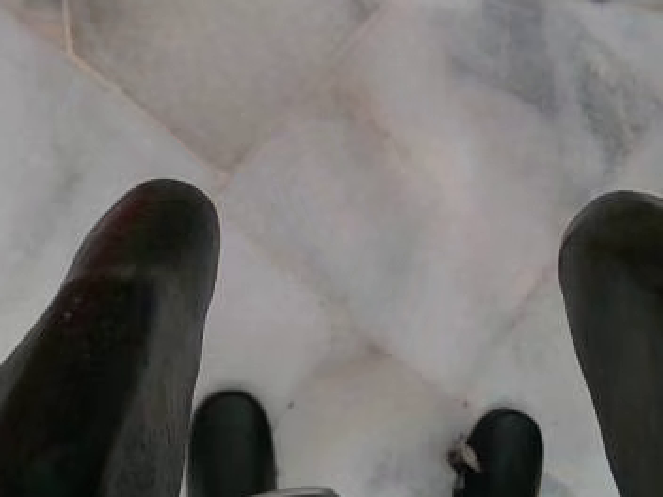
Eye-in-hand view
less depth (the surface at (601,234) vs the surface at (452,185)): The surface at (601,234)
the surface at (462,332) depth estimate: 0.692 m
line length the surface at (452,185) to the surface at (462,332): 0.133 m
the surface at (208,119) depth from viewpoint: 0.672 m
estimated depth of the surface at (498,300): 0.701 m
